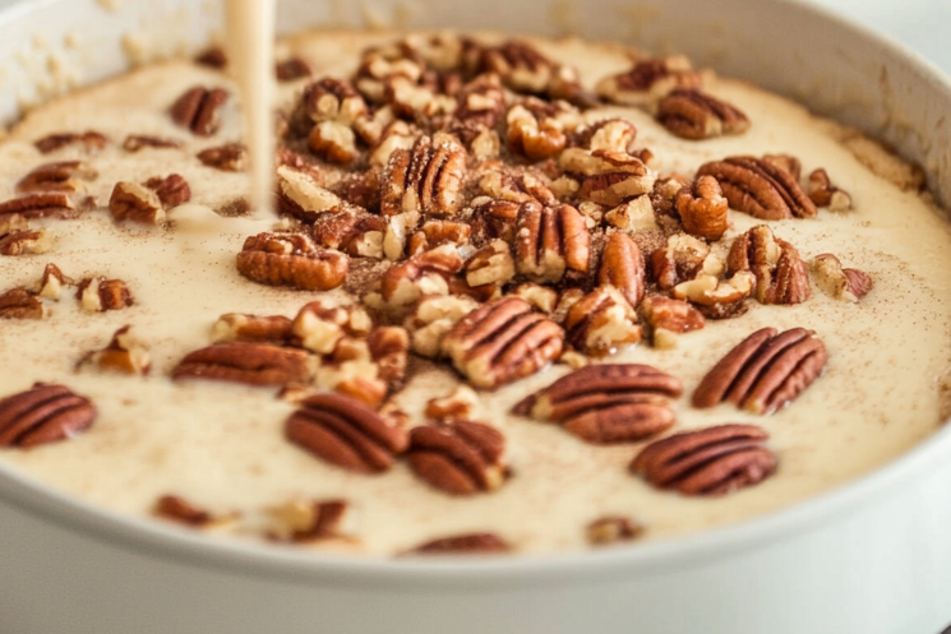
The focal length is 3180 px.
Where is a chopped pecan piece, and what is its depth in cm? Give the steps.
Position in the image: (606, 402)
Opposite edges: (515, 407), (679, 397)
Size in pixels = √((679 - 515)² + (407 - 397)²) = 164 px
Real size ≈ 3.2 cm
Distance from the camera = focal length × real size / size in pixels = 3180 × 3.2 / 164 = 62.0 cm
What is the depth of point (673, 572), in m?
0.537
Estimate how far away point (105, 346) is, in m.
0.641
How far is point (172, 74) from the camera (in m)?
0.769
